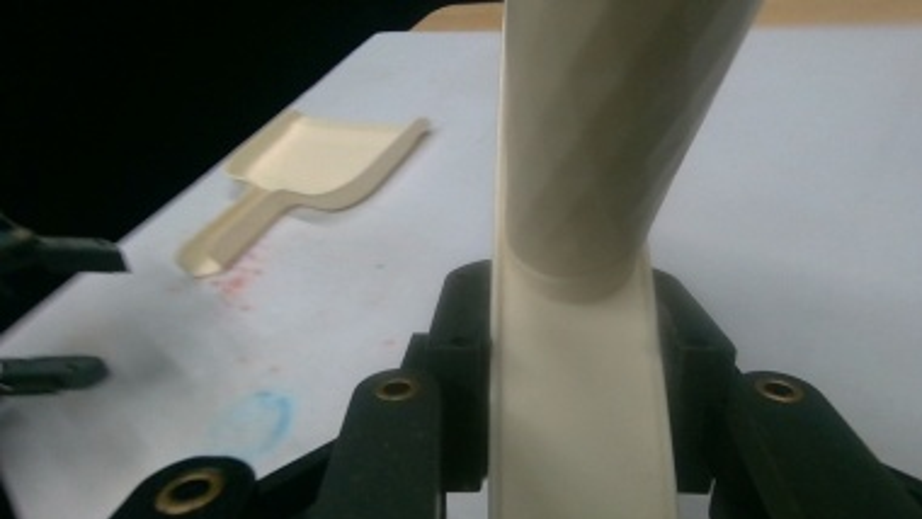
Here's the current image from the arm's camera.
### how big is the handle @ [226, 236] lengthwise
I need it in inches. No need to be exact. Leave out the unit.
3

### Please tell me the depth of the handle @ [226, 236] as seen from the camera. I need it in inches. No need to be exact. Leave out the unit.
15

